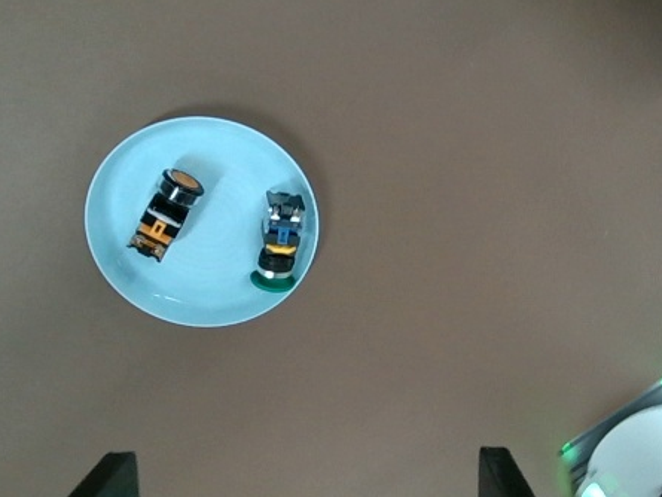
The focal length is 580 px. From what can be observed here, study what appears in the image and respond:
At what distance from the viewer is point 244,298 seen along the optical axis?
0.515 m

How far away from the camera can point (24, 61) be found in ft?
1.375

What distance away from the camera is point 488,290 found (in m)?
0.549

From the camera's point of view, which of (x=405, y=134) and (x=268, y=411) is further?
(x=268, y=411)

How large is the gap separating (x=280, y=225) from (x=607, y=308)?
351 mm

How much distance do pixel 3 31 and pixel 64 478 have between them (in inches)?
16.65

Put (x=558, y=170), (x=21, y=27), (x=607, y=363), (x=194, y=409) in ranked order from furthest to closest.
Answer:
(x=607, y=363) → (x=194, y=409) → (x=558, y=170) → (x=21, y=27)

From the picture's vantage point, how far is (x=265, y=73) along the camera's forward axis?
44.2cm

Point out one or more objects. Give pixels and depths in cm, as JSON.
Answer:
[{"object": "orange switch", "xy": [167, 210], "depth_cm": 44.4}, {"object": "green-capped switch", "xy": [281, 237], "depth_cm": 46.1}, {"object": "light blue plate", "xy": [211, 293], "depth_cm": 51.3}]

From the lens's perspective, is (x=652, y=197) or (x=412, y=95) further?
(x=652, y=197)

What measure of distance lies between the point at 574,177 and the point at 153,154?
362 mm

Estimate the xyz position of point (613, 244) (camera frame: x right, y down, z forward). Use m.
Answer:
(0.272, -0.004, 0.544)

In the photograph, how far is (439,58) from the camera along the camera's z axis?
0.452 m

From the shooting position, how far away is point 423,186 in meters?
0.496

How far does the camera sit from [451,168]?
1.614ft

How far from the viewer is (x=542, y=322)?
22.54 inches

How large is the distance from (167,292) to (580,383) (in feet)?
1.440

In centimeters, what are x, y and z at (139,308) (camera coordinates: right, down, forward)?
(-16.9, 5.3, 51.4)
